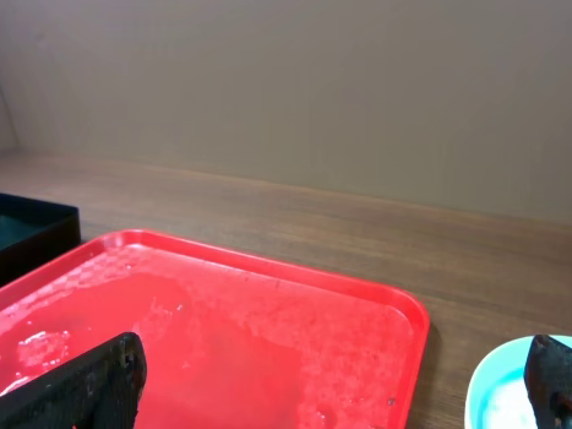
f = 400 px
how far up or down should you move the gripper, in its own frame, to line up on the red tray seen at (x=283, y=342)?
Down by 18.3 cm.
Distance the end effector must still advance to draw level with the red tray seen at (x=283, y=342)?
19.7 cm.
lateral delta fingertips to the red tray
Left by 4.7 cm.
